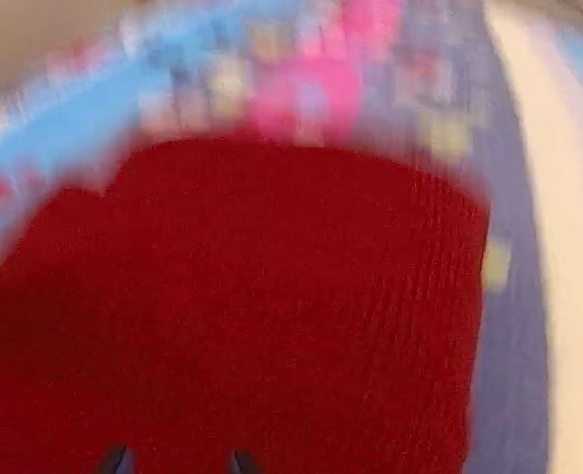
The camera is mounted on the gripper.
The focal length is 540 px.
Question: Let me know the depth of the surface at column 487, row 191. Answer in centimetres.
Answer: around 51.7 cm

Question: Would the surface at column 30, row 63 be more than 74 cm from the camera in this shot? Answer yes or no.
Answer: yes

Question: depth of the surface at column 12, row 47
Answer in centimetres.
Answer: around 152.3 cm

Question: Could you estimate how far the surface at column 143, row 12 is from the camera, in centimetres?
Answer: around 214.8 cm

